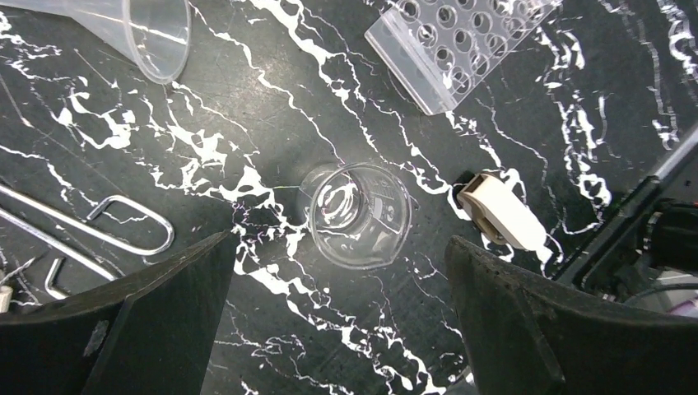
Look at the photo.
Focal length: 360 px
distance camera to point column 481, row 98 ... 27.8 centimeters
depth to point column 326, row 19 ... 24.0 centimeters
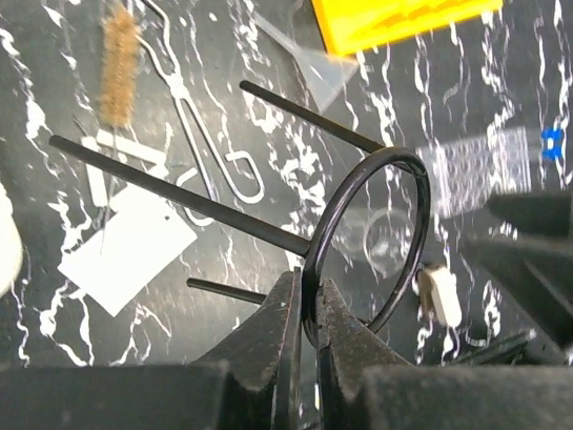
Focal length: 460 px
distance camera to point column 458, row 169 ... 51.6 centimeters
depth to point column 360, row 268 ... 48.3 centimeters
